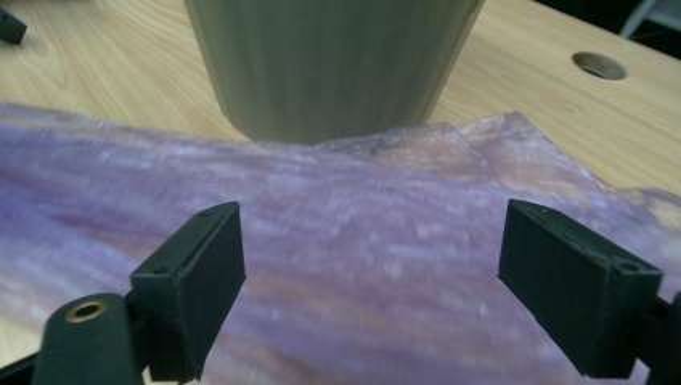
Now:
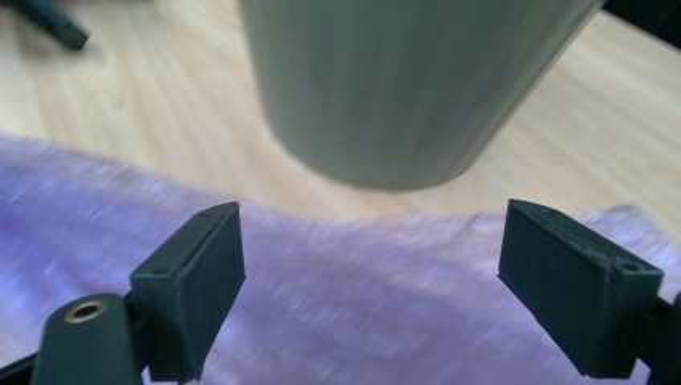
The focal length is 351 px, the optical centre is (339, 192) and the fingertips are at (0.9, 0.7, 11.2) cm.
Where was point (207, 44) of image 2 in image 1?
[148, 31]
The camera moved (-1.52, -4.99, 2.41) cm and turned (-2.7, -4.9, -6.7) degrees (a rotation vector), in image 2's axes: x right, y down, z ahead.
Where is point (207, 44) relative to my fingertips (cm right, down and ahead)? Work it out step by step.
Same point in image 1: (148, 31)
Lens distortion: small
Without the rotation = (148, 31) rotated by (2.7, 4.9, 6.7) degrees = (202, -2)
Shift in y = -2 - 44 = -46 px
Pixels from centre = -2 - 192 = -194 px
Depth = (focal length · move down - pixels from centre · move ahead) / shift = (351 · (-4.99) - (-194) · 2.41) / (-46) = (-1751.49 - (-467.54)) / (-46) = -1283.95 / (-46) = 27.9 cm
Right of the camera ≈ -10.5 cm
Down from the camera ≈ -11.9 cm
Offset = (right, down, depth) - fingertips = (-10.5, -11.9, 27.9) - (0.9, 0.7, 11.2) = (-11.4, -12.6, 16.7) cm
Between the fingers? no
